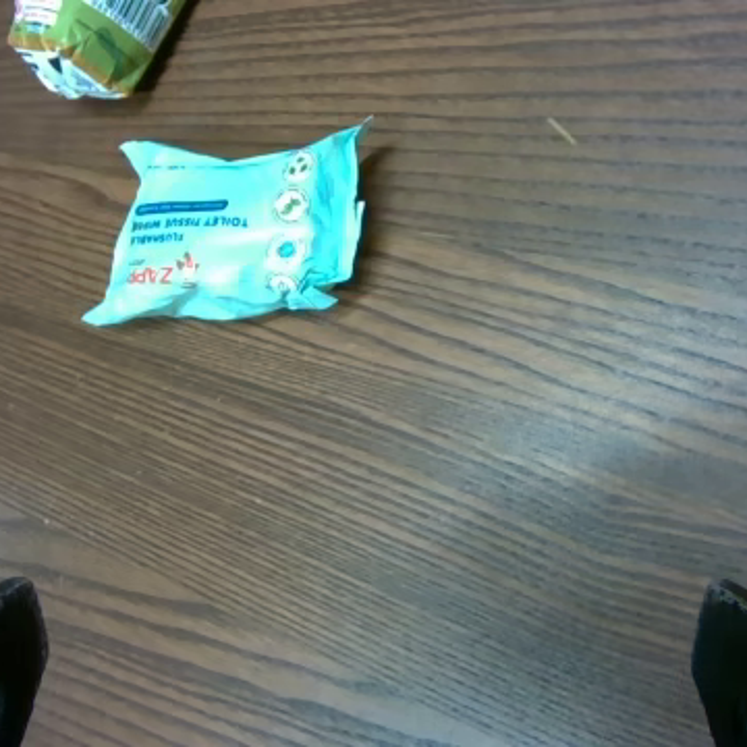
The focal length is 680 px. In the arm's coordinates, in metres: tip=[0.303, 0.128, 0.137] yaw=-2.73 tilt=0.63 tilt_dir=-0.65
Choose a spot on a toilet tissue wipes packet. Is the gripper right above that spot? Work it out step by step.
Toilet tissue wipes packet: pixel (235, 250)
Spot straight below the gripper: (511, 517)
Gap right in the image: about -0.097 m
Gap up in the image: about 0.097 m
Image right, in the arm's axes = (cos(yaw), sin(yaw)) = (cos(-2.73), sin(-2.73)) = (-0.916, -0.400)
Image up, in the arm's axes = (-sin(yaw), cos(yaw)) = (0.400, -0.916)
Move = gap right * image right + gap up * image up = -0.097 * (-0.916, -0.400) + 0.097 * (0.400, -0.916) = (0.128, -0.050) m
New position = tip + move = (0.303, 0.128) + (0.128, -0.050) = (0.431, 0.078) m
Length of the move = sqrt(0.128^2 + (-0.050)^2) = 0.137 m
Lined up (within 0.02 m)? 0.137 >= 0.02, so no
